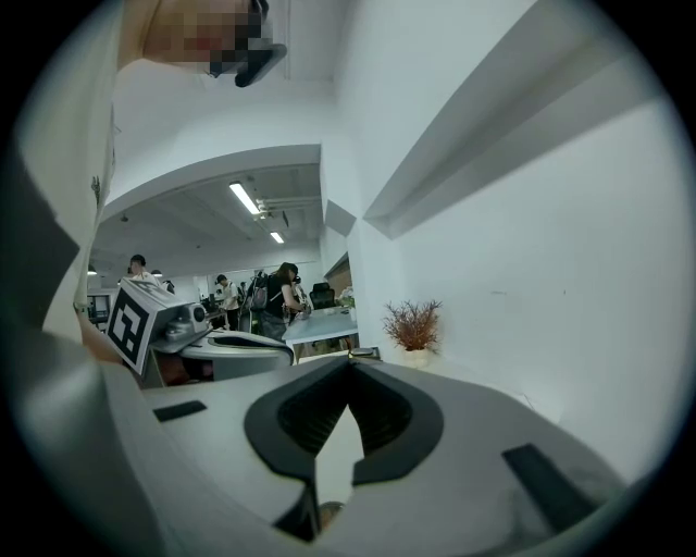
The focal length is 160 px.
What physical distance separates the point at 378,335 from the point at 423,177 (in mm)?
787

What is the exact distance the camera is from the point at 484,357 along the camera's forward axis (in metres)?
0.396

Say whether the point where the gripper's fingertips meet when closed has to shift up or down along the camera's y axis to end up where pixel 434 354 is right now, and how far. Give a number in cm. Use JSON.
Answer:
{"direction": "down", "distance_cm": 27.9}

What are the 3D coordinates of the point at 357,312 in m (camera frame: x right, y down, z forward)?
(0.056, 0.259, 1.187)

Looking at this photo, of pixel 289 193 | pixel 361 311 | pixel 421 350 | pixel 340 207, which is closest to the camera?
pixel 421 350

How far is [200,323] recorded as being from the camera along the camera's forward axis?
0.149 meters

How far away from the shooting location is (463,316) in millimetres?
482

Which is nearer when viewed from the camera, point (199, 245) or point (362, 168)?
point (362, 168)

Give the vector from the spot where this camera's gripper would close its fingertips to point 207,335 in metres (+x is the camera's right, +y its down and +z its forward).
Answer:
(-0.149, 0.011, 0.035)

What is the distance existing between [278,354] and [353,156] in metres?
1.052

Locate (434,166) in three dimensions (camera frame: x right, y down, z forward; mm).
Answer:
(289, -378, 465)

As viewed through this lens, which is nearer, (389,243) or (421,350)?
(421,350)

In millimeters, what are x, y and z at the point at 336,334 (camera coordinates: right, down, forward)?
(-105, 458, 1277)

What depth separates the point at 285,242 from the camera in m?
4.790

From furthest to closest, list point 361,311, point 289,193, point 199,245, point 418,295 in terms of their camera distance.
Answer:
point 199,245, point 289,193, point 361,311, point 418,295

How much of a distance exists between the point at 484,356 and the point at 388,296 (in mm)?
553

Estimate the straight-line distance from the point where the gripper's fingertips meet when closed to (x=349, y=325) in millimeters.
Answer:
1349

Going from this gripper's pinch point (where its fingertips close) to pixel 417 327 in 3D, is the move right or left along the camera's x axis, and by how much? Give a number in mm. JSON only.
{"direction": "right", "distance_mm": 240}

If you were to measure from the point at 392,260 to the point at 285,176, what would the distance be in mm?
2648

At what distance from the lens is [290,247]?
4816 mm

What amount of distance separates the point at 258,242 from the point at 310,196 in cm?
267.4

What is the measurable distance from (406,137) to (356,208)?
0.523 meters

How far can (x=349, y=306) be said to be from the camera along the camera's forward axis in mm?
1441

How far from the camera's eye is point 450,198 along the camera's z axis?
1.519 ft

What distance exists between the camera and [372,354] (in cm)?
71.3

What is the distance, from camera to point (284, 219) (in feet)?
11.525

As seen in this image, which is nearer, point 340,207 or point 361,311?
point 340,207
